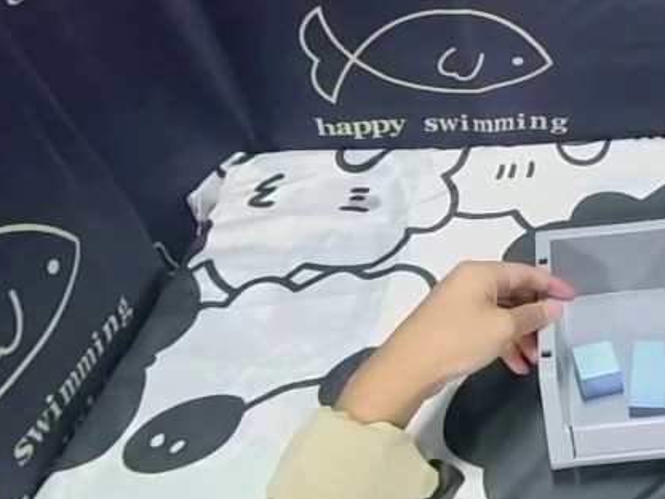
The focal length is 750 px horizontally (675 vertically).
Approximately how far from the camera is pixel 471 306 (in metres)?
0.453

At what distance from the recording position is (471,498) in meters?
0.495

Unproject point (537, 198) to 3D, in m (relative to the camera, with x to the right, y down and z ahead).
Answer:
(0.186, -0.051, 0.687)

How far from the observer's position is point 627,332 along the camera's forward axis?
540mm

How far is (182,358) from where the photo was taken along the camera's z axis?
67.5 cm

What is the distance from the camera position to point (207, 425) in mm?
618

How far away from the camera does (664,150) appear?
672 millimetres

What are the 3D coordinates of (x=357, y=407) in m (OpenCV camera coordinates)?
(0.015, 0.094, 0.431)

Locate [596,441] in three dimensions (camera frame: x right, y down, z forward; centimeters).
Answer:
(16.2, 13.7, 46.2)

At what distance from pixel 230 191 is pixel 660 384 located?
498 mm

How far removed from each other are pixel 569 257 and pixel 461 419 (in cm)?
15.1

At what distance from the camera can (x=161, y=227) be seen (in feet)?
2.627

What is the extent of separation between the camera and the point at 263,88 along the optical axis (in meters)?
0.798

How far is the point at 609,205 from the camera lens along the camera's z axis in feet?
2.148
